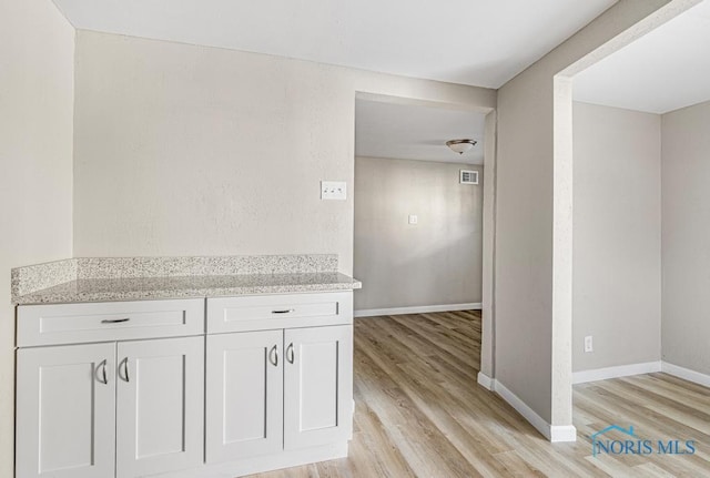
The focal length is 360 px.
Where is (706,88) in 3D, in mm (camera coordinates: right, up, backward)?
(2495, 1072, -2580)

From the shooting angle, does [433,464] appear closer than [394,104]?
Yes

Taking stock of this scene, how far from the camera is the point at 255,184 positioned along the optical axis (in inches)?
86.0

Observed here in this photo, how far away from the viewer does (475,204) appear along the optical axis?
561 cm

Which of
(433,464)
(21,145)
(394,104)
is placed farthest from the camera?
(394,104)

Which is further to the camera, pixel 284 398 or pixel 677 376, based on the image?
pixel 677 376

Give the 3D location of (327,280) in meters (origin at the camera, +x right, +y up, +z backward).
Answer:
(-0.15, -0.22, -1.99)

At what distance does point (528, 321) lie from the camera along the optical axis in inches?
91.2

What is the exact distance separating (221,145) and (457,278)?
429 centimetres

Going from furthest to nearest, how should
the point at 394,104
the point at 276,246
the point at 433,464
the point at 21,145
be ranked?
the point at 394,104, the point at 276,246, the point at 433,464, the point at 21,145

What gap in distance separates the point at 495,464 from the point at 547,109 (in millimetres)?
1980

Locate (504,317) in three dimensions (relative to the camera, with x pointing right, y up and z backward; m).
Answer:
(1.07, -0.56, -2.60)

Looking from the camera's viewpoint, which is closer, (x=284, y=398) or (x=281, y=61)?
(x=284, y=398)

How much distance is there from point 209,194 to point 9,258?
923mm

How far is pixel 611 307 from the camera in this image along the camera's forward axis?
9.75 feet

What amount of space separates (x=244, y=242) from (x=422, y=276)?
3599mm

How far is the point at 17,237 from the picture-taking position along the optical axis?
144cm

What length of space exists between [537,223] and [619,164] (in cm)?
139

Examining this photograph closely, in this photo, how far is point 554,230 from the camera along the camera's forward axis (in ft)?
6.88

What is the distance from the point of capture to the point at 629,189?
3.02 metres

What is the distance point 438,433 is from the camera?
83.5 inches

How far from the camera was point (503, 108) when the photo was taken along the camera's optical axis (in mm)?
2637

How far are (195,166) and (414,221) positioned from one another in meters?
3.63
